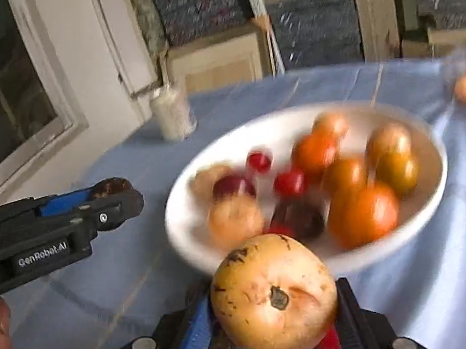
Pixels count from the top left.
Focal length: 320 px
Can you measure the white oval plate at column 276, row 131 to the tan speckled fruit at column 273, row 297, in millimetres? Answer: 306 millimetres
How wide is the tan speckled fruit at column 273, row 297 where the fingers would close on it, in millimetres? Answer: 44 millimetres
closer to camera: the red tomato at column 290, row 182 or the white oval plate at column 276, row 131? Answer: the red tomato
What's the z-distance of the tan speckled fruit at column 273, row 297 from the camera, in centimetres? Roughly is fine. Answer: 10 centimetres
